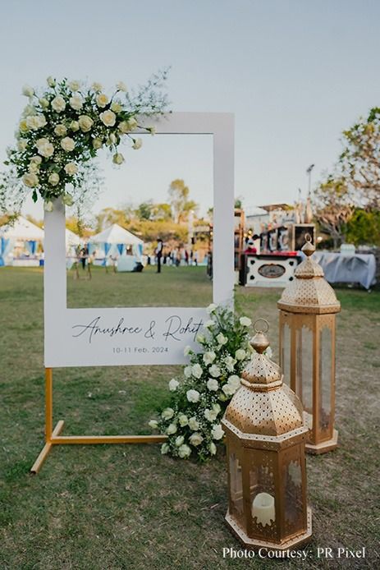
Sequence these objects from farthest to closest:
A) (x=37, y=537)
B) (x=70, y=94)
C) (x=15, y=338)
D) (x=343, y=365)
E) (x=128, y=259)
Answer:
(x=128, y=259) → (x=15, y=338) → (x=343, y=365) → (x=70, y=94) → (x=37, y=537)

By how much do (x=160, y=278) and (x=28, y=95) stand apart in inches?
410

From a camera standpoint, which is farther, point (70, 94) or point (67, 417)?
point (67, 417)

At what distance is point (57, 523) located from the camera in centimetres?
207

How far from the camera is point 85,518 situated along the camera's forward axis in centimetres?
211

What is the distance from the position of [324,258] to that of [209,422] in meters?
11.7

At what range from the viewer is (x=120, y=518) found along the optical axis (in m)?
2.11

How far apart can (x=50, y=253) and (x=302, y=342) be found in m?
1.61

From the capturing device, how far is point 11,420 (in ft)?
10.9

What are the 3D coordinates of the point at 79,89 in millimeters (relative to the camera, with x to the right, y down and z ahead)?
(-610, -1079, 2547)

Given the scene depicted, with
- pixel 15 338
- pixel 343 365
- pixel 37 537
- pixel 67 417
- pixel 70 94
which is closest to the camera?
pixel 37 537

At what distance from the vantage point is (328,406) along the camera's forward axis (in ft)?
9.27

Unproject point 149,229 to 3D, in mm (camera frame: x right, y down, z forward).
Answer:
(-323, -445, 3717)

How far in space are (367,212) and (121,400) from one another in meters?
15.2

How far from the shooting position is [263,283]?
12320 millimetres

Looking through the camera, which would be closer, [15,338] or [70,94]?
[70,94]

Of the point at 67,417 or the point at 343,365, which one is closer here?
the point at 67,417

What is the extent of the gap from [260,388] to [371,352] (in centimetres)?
400

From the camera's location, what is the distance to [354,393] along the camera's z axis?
394 cm

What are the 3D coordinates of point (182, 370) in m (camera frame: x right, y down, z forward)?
(-0.08, 0.88, 4.72)

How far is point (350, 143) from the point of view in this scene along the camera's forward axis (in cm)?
1398

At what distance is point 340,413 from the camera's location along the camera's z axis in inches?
136

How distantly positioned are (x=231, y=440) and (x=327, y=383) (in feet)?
3.68
